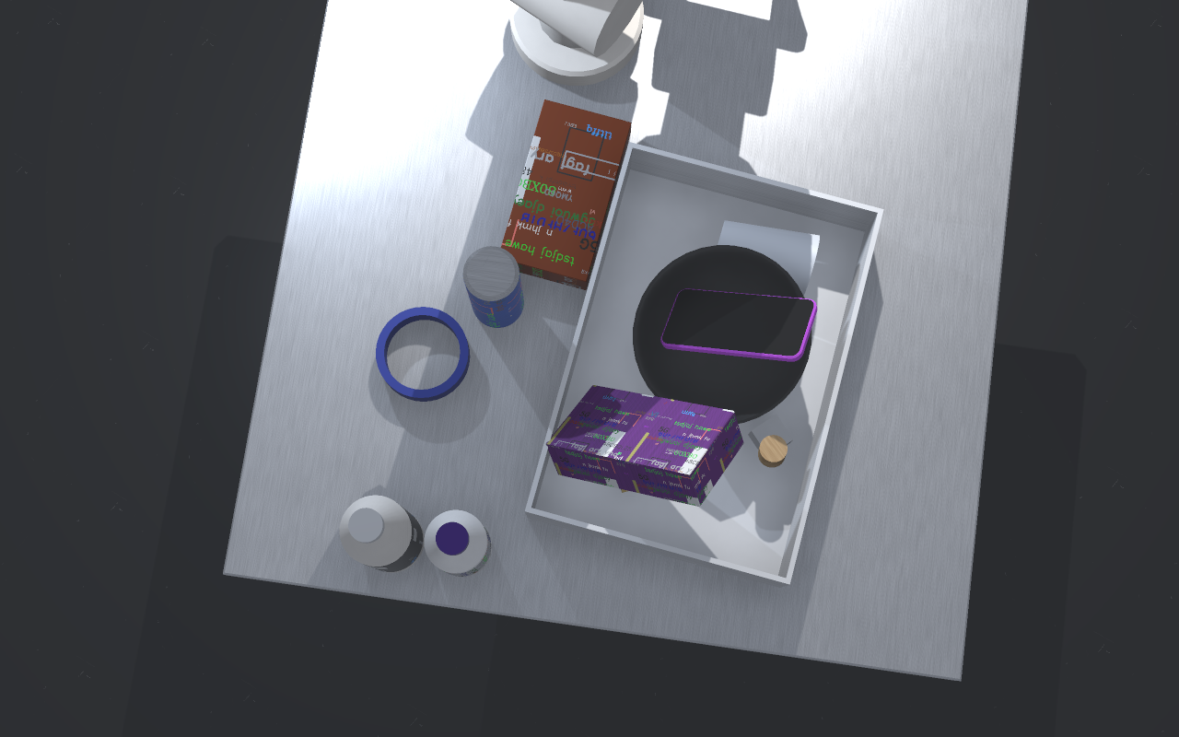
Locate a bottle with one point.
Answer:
(381, 534)

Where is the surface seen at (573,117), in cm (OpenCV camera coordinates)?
(-1.6, -25.6, 159.8)

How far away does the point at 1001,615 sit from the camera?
7.695 feet

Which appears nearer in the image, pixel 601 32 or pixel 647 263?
pixel 601 32

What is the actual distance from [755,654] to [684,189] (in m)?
0.95

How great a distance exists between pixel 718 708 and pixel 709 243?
0.95m

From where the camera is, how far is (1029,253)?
96.21 inches

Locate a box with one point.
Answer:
[566,193]

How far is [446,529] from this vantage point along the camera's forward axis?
1.43m

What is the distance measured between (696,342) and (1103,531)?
1.11 meters

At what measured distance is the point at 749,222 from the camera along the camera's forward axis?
1617 mm

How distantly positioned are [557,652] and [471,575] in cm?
81.7

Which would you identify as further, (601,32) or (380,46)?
(380,46)

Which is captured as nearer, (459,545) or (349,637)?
(459,545)

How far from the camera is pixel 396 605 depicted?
2.34m

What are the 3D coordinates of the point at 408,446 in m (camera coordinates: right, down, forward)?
(-0.182, 0.078, 1.577)

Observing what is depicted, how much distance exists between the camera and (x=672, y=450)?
1.44 m

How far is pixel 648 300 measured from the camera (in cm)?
154.1

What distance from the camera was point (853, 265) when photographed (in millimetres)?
1610
